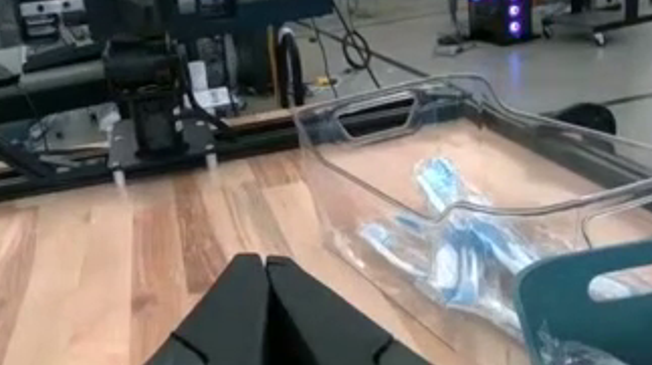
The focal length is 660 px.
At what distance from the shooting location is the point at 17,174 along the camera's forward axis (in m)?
0.73

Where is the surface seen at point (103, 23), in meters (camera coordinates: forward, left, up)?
(0.481, 0.170, 0.123)

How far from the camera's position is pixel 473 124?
2.595 ft

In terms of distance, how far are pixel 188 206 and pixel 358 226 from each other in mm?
189

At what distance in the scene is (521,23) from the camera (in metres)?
4.86

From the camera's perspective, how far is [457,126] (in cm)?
78.9

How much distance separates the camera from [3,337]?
439 millimetres

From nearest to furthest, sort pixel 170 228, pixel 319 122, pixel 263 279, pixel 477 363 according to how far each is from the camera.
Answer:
1. pixel 263 279
2. pixel 477 363
3. pixel 170 228
4. pixel 319 122

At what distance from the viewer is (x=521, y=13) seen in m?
4.83

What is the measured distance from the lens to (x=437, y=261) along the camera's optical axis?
1.493ft

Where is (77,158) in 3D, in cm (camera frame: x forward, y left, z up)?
(75.1, 29.7, 2.9)

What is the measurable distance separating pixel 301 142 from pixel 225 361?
68.8 cm

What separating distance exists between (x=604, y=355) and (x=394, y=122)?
0.52 meters

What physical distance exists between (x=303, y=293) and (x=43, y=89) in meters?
1.05

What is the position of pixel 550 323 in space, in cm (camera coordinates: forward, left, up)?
(32.8, -10.1, -6.5)

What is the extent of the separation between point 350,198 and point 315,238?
60 millimetres

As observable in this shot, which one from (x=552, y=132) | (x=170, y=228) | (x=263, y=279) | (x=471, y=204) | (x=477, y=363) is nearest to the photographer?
(x=263, y=279)

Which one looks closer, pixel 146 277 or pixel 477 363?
pixel 477 363

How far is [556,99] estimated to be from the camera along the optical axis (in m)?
3.67

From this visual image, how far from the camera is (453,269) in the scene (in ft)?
1.45

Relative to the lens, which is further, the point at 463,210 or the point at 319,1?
the point at 319,1

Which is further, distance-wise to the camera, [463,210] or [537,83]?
[537,83]

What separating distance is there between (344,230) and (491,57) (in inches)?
172.33
